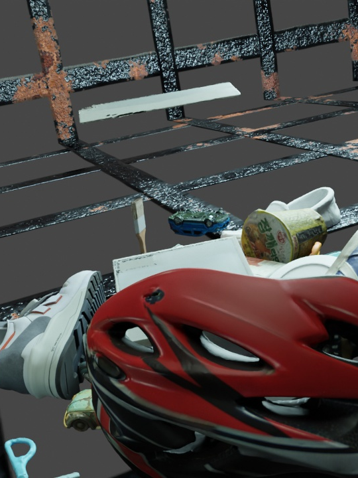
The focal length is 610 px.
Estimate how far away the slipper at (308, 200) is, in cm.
104.4
